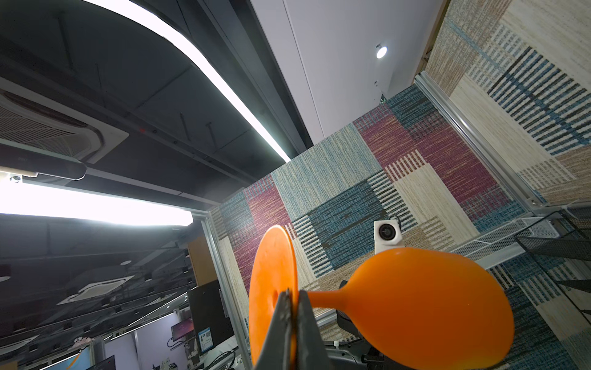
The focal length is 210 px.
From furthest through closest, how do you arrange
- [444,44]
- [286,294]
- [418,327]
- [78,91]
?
[78,91] → [444,44] → [418,327] → [286,294]

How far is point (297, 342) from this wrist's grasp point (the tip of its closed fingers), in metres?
0.025

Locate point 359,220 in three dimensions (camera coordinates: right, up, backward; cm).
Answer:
(24.6, -13.0, -75.7)

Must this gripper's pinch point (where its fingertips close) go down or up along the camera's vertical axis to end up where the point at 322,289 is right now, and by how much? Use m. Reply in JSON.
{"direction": "down", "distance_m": 0.308}

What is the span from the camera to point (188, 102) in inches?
101.02

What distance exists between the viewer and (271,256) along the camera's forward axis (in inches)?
4.97

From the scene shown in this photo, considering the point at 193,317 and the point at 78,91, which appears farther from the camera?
the point at 78,91

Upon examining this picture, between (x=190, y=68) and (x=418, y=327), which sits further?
(x=190, y=68)

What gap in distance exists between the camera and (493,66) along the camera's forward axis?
20.87 inches

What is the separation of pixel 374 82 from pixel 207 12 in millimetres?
2029

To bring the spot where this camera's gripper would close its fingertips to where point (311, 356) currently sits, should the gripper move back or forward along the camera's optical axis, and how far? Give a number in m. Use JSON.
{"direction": "back", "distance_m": 0.035}

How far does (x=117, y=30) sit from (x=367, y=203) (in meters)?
2.368

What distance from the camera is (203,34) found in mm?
1969

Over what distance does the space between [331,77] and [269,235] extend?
248.5cm

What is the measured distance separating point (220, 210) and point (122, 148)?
89.02 inches

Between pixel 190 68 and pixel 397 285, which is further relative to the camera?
pixel 190 68

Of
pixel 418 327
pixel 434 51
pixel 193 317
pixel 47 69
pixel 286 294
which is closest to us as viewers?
pixel 286 294

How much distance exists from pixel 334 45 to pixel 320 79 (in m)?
0.343

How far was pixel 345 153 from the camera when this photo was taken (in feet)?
2.690

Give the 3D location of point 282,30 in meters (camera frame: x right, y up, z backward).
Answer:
(-0.078, 1.127, -1.646)

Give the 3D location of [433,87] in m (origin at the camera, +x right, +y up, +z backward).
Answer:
(0.518, 0.324, -0.759)

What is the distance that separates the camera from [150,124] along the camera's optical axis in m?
2.226

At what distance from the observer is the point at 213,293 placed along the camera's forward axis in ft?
2.971

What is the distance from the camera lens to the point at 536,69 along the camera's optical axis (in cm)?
45.1

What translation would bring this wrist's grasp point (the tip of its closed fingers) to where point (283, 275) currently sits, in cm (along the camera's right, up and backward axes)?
(-0.3, 0.8, -0.8)

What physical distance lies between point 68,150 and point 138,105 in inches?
34.86

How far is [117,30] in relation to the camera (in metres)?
1.740
